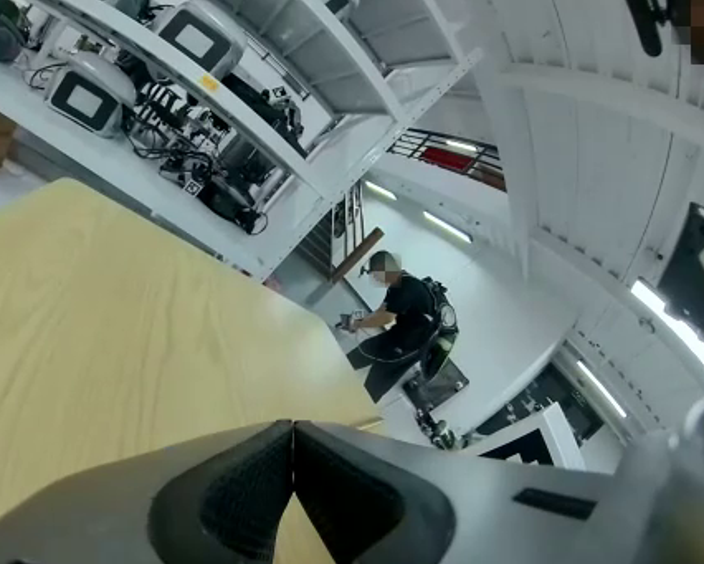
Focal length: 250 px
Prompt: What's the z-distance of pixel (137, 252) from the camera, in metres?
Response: roughly 0.239 m

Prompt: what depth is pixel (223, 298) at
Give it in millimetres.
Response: roughly 329 mm

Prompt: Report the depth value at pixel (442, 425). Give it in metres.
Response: roughly 3.257 m

